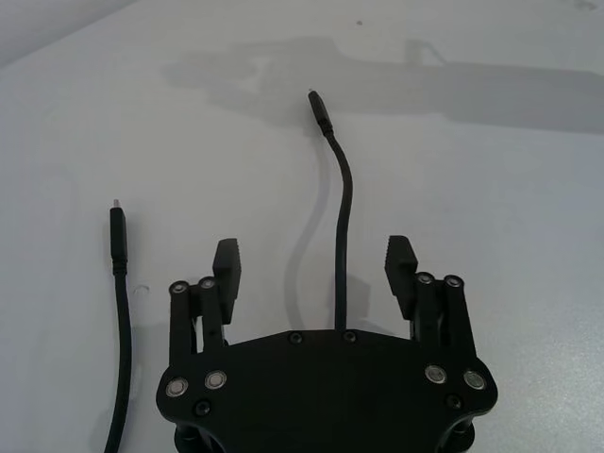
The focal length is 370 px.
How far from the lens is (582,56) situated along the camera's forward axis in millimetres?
255

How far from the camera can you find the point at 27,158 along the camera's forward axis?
22.0 cm

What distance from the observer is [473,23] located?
276mm

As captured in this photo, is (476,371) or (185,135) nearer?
(476,371)

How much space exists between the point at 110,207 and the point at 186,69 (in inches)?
4.54

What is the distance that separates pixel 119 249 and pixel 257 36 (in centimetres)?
18.7

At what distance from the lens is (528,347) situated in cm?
15.8

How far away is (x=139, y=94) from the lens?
0.803ft

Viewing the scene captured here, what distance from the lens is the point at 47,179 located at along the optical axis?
0.211 m

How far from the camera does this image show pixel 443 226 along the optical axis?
0.189 meters

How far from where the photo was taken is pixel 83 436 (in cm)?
14.4

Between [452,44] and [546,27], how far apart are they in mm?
76

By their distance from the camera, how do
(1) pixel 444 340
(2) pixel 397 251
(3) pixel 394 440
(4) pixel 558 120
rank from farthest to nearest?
(4) pixel 558 120
(2) pixel 397 251
(1) pixel 444 340
(3) pixel 394 440

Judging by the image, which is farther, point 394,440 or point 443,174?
point 443,174

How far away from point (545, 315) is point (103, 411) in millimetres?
193

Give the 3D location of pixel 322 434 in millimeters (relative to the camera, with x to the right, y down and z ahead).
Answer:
(4, 48, 83)

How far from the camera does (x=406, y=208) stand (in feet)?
0.639

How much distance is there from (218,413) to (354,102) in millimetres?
198

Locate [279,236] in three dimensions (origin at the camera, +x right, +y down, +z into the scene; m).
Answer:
(-0.012, 0.008, 0.189)

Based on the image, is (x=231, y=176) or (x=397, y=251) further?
(x=231, y=176)

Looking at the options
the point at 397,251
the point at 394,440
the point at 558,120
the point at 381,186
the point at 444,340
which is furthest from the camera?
the point at 558,120

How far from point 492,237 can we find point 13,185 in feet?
0.860

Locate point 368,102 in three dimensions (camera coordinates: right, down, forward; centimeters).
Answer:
(4.1, -7.5, 23.6)
